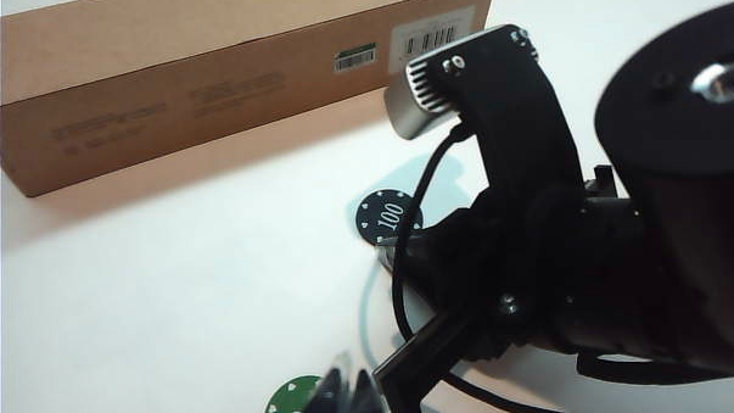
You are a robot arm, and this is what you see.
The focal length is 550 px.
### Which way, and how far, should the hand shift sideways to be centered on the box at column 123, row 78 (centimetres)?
left: 12.9 centimetres

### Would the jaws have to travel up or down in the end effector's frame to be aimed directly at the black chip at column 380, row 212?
down

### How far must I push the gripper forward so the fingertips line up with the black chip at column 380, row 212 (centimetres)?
roughly 20.1 centimetres

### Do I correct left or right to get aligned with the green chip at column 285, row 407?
left

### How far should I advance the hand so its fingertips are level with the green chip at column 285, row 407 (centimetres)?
roughly 10.4 centimetres

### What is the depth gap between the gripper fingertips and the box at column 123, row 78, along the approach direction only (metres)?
roughly 0.195 metres

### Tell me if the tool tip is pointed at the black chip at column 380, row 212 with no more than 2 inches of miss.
no

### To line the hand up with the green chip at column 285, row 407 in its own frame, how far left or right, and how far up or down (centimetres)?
left: 4.4 centimetres, then down: 13.8 centimetres

